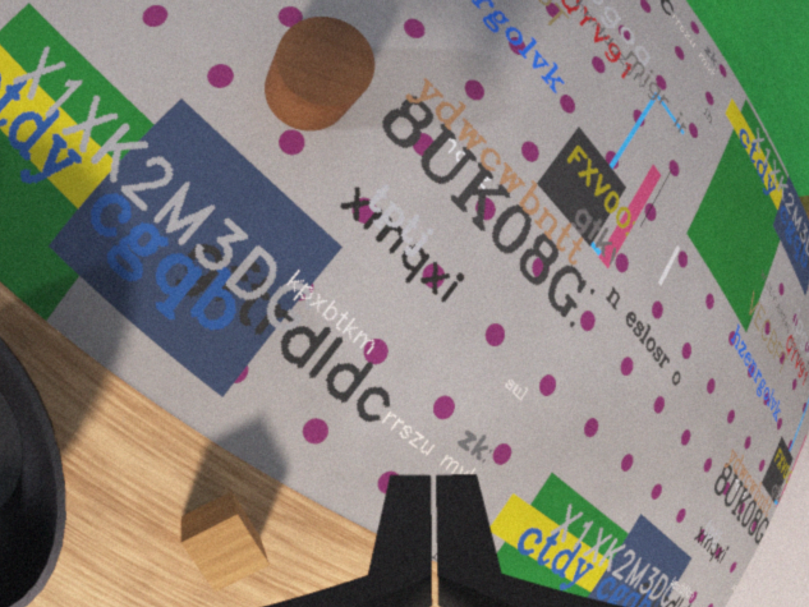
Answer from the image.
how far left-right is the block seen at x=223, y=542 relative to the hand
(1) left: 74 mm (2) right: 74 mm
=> (1) left: 74 mm
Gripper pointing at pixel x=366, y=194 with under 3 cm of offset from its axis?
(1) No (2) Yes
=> (1) No
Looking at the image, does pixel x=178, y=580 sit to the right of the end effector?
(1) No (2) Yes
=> (1) No
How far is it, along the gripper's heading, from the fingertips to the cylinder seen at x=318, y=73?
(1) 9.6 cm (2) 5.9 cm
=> (1) 9.6 cm
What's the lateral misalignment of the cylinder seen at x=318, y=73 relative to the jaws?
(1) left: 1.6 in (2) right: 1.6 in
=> (1) left: 1.6 in
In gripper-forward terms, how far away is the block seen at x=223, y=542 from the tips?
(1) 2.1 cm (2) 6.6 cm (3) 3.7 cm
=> (3) 3.7 cm
